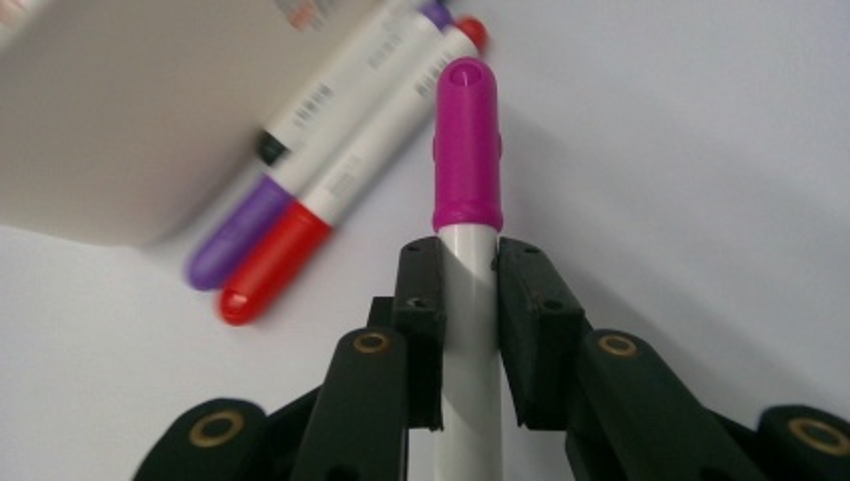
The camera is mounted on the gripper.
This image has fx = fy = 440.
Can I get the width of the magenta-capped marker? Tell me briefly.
roughly 1.6 cm
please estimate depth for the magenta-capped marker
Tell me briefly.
About 10.3 cm.
